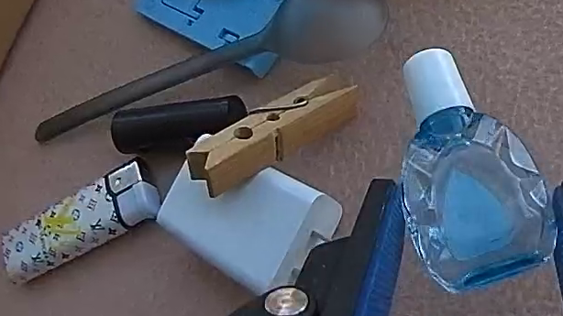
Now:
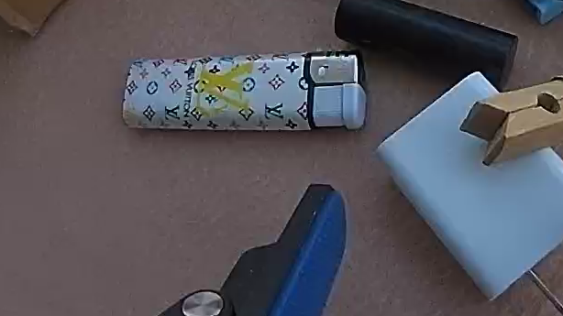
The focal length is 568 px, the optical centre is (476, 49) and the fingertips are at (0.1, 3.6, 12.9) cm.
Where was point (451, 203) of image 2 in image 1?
[213, 239]
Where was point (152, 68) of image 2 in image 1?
[15, 232]
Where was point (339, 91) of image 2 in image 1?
[132, 192]
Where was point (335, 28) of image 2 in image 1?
[117, 148]
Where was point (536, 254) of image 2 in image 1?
[282, 252]
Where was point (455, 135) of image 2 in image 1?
[199, 187]
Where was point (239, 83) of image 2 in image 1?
[70, 216]
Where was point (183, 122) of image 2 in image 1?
[48, 263]
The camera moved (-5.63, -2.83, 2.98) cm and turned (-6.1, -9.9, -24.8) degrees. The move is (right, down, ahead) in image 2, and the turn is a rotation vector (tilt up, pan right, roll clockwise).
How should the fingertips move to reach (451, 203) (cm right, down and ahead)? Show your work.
Match in image 1: (213, 239)
Lens distortion: too large to triangulate
Estimated depth ≈ 12.8 cm
Right of the camera = (x − centre x) × depth / focal length = (451 − 476) × 12.8 / 568 = -0.6 cm
Down from the camera = (y − centre y) × depth / focal length = (203 − 49) × 12.8 / 568 = 3.5 cm
From the fingertips = (right, down, depth) − fingertips = (-0.6, 3.5, 12.8) − (0.1, 3.6, 12.9) = (-0.7, -0.1, -0.1) cm
Between the fingers? yes
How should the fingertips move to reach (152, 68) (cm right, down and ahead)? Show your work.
Match in image 1: (15, 232)
Lens distortion: too large to triangulate
Estimated depth ≈ 16.0 cm
Right of the camera ≈ -10.3 cm
Down from the camera ≈ 0.6 cm
From the fingertips = (right, down, depth) − fingertips = (-10.3, 0.6, 16.0) − (0.1, 3.6, 12.9) = (-10.4, -3.0, 3.1) cm
Between the fingers? no
